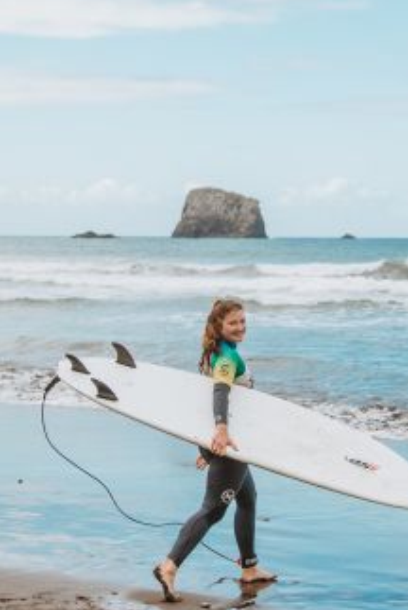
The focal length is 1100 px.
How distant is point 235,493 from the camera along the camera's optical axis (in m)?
5.89

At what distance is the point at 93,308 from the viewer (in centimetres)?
2564

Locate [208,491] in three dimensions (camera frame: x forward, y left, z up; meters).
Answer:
(5.91, -0.03, -1.00)

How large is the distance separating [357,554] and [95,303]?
21373 millimetres

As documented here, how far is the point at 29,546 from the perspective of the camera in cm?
638

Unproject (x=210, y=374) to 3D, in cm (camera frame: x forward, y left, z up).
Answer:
(596, -4, -38)

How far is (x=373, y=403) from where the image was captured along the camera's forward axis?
11.9m

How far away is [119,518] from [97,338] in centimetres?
1170

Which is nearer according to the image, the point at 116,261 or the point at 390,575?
the point at 390,575

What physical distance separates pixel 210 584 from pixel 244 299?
22.4 m

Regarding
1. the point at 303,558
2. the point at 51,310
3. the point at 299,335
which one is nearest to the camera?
the point at 303,558

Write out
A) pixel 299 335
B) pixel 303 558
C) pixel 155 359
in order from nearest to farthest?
pixel 303 558 → pixel 155 359 → pixel 299 335

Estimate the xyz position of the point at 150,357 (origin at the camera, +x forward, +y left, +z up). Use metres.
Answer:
(16.04, 0.78, -0.77)

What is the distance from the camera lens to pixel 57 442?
9.71m

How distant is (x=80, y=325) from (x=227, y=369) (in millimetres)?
15720

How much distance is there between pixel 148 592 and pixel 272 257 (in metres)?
67.1

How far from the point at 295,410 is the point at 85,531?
1.48 metres

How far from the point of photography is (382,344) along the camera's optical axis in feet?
55.8

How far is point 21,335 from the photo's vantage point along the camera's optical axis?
19.0 metres

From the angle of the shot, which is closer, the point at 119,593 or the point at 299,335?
the point at 119,593

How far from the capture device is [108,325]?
21285mm

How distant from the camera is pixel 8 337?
61.7 feet

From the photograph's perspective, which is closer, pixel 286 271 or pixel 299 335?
pixel 299 335
